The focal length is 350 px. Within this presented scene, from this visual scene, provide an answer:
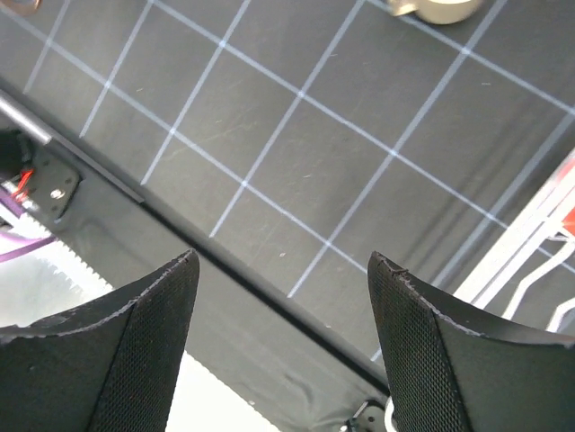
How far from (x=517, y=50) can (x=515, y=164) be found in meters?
0.098

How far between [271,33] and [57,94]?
0.284m

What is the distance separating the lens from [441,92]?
0.320 meters

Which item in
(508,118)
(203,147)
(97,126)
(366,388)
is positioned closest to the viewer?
(508,118)

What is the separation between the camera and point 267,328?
0.376m

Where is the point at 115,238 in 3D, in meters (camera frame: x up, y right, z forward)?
(-0.027, -0.208, 0.419)

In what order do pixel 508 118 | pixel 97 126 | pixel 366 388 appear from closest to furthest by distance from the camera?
pixel 508 118, pixel 366 388, pixel 97 126

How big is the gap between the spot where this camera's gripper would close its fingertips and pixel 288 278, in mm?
225

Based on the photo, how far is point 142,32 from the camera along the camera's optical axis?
15.62 inches

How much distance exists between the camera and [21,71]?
445 millimetres

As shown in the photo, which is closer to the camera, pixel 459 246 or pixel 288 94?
pixel 459 246

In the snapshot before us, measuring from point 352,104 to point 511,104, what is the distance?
139mm

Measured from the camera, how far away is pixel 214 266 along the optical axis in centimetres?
38.9

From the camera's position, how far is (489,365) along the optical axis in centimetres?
6.0

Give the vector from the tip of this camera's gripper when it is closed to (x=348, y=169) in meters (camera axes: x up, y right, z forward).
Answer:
(0.063, 0.061, 0.197)

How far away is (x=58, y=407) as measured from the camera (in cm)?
6.2

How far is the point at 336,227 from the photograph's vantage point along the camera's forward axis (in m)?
0.353

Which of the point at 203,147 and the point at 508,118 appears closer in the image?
the point at 508,118

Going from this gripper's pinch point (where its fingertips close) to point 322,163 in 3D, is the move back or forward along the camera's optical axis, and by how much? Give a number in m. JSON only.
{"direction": "forward", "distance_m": 0.203}

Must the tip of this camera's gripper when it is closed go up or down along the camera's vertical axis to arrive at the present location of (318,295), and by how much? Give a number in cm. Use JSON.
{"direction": "down", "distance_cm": 6.4}

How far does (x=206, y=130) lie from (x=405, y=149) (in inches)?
8.24

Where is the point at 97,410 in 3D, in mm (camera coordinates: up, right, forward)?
(-40, -40, 72)

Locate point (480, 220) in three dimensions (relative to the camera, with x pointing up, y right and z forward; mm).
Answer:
(-5, 174, 319)

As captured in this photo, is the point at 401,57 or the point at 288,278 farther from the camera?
the point at 288,278

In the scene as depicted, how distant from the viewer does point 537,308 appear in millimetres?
310

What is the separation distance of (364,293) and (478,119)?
0.634ft

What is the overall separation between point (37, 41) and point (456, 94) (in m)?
0.494
